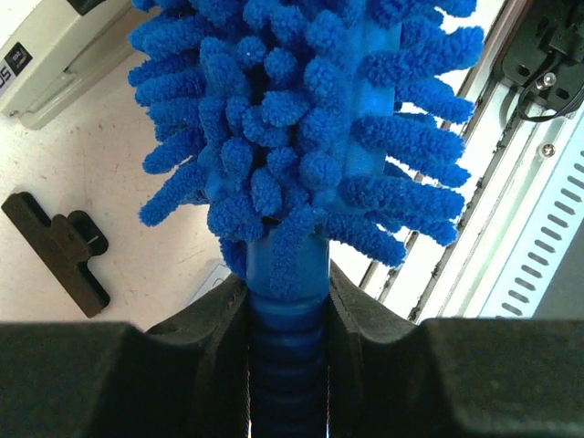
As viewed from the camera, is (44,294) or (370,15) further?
(44,294)

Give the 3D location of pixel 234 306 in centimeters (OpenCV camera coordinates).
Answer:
(-1.5, 2.2, 9.1)

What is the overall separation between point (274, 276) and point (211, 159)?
3.5 cm

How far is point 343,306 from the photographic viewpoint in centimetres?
9.1

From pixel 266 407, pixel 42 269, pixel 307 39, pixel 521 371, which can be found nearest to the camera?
pixel 521 371

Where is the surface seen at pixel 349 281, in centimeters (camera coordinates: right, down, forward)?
(1.8, 2.0, 11.2)

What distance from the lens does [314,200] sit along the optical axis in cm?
8.6

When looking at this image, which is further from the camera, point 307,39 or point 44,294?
point 44,294

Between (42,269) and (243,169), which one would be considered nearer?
(243,169)

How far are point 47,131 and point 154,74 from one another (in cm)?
20.6

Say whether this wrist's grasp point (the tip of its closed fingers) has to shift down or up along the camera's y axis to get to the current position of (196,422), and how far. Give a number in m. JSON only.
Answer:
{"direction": "down", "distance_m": 0.016}

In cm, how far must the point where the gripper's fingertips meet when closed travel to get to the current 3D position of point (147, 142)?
16.6

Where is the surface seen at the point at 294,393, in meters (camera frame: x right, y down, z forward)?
(0.001, 0.049, 0.100)

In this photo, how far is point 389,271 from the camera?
0.273 meters

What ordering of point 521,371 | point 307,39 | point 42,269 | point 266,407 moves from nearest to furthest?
point 521,371 → point 307,39 → point 266,407 → point 42,269

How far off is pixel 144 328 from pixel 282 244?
0.702 ft

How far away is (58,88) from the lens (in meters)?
0.236

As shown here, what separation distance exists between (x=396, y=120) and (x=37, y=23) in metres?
0.233

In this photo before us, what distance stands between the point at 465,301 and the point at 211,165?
250mm

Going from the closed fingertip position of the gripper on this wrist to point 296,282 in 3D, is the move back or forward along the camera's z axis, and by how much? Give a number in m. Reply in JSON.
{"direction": "back", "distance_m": 0.055}

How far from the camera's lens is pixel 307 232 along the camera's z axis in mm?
89

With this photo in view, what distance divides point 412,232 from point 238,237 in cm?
20.6

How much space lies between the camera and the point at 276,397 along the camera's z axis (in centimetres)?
10.1

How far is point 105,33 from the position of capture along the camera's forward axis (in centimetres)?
23.2

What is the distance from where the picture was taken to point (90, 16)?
208 mm

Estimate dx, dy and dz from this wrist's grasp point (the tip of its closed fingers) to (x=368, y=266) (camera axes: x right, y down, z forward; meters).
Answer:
(0.059, 0.019, 0.123)

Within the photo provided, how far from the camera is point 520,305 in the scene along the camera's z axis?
275mm
